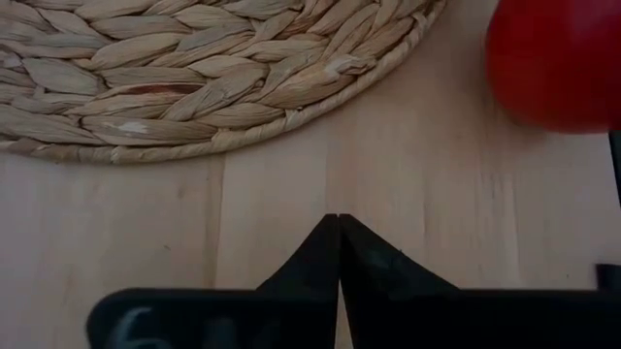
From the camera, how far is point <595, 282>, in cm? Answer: ~16.6 centimeters
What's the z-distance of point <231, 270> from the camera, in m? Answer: ~0.144 meters
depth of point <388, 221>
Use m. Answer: ~0.158 meters
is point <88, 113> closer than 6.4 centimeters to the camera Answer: nope
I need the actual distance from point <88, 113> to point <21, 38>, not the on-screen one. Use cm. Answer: ~4.5 centimeters
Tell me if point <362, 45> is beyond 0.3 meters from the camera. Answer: nope
